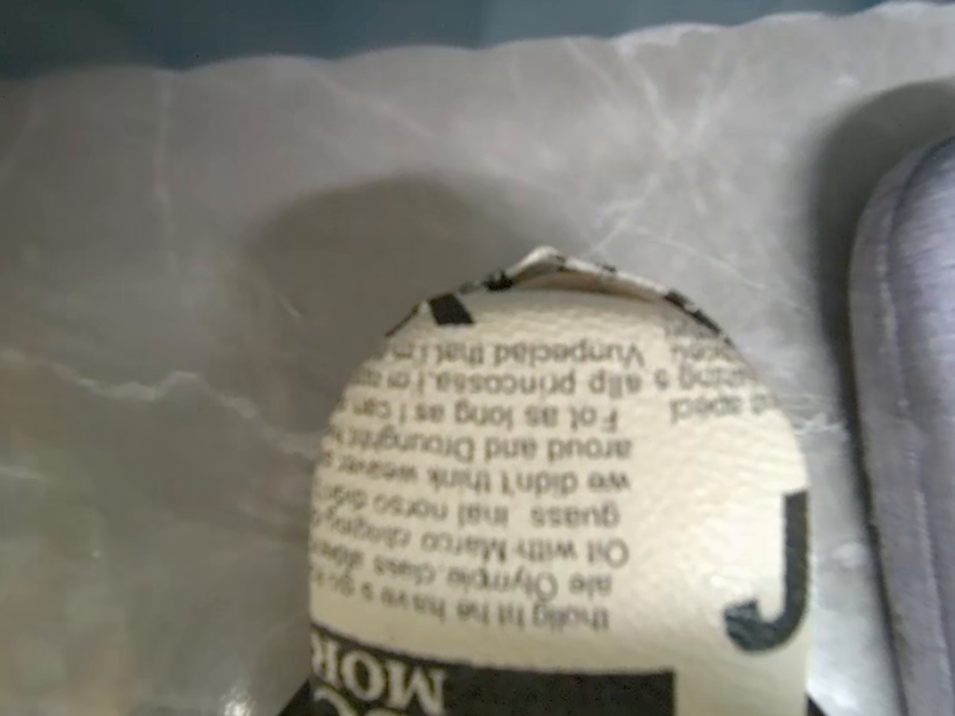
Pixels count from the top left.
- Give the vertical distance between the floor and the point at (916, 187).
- It's 0.9 in up.
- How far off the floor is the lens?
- It's 4.4 in up.
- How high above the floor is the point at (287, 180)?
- It's 0.0 in up.
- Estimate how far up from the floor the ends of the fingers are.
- The drop is 0.8 in.
